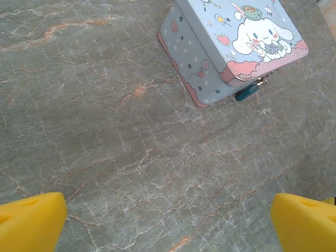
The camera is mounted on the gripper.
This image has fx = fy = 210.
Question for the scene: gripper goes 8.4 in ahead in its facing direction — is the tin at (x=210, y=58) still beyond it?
no
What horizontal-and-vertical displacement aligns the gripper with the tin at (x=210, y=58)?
1.7 in right; 1.6 in up
